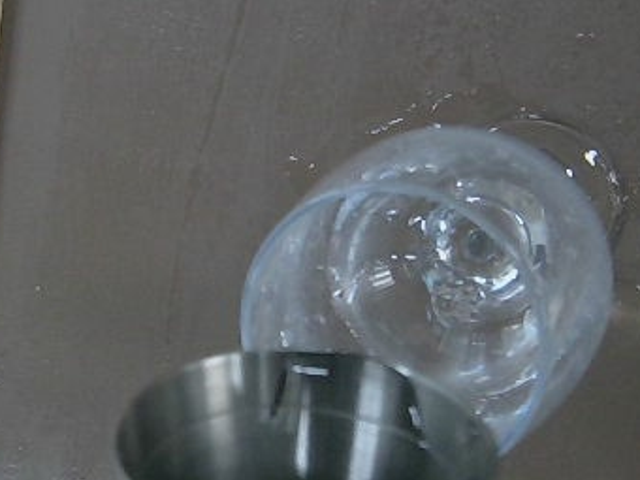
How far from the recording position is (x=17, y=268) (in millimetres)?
446

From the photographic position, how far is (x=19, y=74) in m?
0.424

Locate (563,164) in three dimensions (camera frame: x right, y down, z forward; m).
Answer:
(0.092, -0.029, 0.347)

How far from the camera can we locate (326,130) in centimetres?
37.6

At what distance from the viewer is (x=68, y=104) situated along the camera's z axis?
0.418 meters

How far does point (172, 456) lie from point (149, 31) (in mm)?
262

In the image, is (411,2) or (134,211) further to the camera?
(134,211)

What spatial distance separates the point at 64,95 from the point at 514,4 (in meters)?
0.211

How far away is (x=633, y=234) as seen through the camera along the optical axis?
1.127 ft

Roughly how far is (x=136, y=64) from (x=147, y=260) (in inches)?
3.67

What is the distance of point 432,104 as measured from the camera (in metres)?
0.360

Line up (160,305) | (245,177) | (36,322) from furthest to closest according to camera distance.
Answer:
(36,322) > (160,305) > (245,177)

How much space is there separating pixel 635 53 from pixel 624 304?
3.67 inches

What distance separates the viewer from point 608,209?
34.5 cm

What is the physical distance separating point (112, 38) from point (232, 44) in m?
0.062

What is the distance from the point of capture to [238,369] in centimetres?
19.0

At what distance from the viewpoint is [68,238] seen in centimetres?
43.2

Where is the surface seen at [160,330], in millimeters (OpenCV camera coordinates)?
(-78, 44, 422)

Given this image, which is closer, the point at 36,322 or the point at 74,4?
the point at 74,4

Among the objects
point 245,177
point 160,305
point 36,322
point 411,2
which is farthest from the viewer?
point 36,322

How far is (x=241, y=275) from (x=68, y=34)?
0.470ft

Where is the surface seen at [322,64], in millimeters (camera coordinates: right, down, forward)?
(1, -74, 372)
